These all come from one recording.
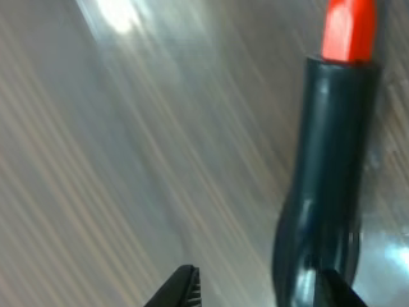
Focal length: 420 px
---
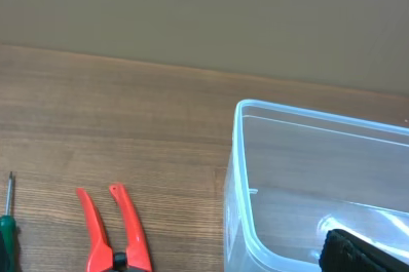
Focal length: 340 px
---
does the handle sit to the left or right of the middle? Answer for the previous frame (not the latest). Right.
